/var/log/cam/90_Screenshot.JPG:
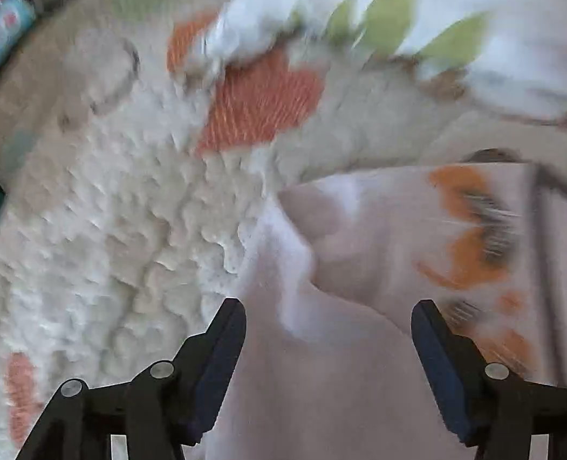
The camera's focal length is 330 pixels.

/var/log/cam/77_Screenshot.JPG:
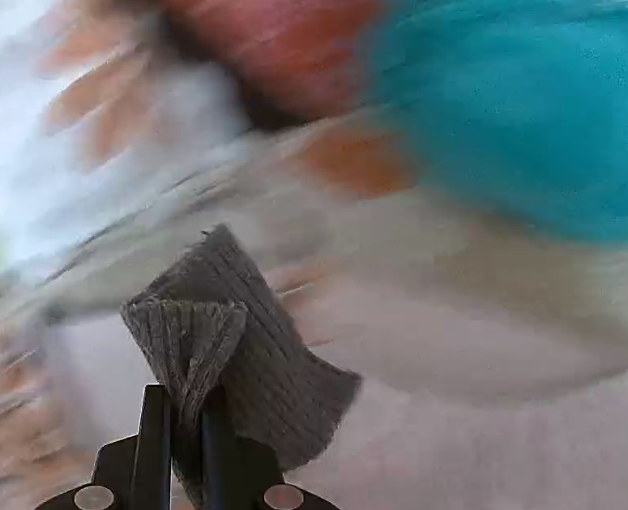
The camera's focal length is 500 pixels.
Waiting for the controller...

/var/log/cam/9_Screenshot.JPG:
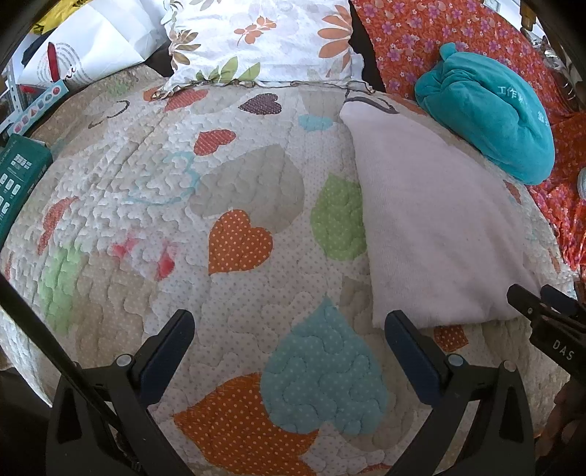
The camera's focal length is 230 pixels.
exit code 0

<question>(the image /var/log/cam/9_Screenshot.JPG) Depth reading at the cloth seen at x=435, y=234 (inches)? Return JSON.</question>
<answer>{"value_in": 5.7}</answer>
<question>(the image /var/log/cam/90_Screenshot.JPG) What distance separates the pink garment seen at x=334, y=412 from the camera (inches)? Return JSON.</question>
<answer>{"value_in": 5.6}</answer>
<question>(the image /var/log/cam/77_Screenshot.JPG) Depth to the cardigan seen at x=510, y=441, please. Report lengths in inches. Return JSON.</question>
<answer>{"value_in": 11.2}</answer>
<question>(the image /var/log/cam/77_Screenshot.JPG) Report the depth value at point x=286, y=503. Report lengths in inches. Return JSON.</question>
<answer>{"value_in": 3.0}</answer>
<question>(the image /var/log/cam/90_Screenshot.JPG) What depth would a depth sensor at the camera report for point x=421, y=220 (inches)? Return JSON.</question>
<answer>{"value_in": 6.3}</answer>
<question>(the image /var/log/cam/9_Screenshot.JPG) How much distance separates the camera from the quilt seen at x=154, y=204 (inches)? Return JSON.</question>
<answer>{"value_in": 7.8}</answer>
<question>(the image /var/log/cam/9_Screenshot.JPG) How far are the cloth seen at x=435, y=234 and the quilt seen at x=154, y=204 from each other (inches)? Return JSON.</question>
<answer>{"value_in": 10.2}</answer>
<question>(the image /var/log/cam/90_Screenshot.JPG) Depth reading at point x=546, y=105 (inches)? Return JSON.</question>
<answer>{"value_in": 5.9}</answer>
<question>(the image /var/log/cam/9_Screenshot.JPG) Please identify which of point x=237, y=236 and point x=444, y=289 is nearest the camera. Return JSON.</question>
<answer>{"value": "point x=444, y=289"}</answer>
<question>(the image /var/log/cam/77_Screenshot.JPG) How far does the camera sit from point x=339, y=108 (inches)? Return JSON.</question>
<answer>{"value_in": 19.2}</answer>
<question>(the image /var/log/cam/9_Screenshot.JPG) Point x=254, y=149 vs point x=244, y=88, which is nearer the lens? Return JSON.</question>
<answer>{"value": "point x=254, y=149"}</answer>
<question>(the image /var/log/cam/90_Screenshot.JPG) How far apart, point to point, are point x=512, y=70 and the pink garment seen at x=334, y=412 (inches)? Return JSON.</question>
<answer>{"value_in": 8.6}</answer>
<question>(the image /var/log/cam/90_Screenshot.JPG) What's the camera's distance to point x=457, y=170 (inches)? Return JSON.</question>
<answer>{"value_in": 6.3}</answer>
